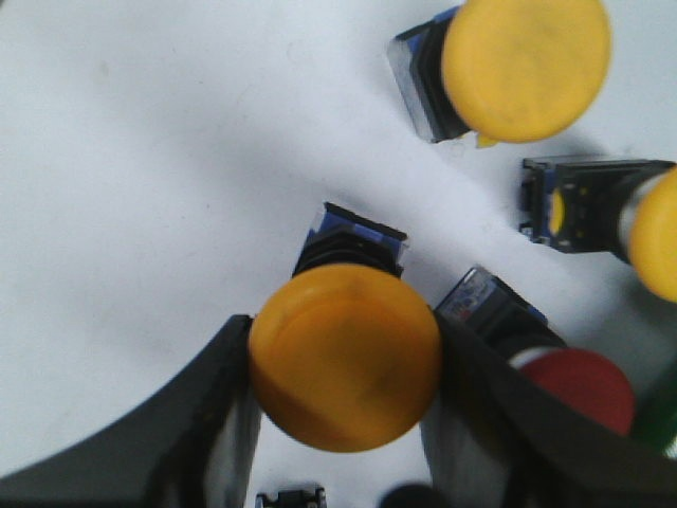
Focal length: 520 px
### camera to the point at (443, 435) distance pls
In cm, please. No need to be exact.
Looks like 11 cm.

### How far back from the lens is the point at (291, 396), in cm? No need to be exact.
The point at (291, 396) sits about 10 cm away.

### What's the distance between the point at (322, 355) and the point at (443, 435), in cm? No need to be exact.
Somewhere around 3 cm.

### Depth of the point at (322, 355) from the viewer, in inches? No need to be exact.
The camera is 4 in from the point at (322, 355).

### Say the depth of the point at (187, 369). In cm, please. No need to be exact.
The depth is 9 cm.

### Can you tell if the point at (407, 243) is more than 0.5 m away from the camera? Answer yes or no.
no

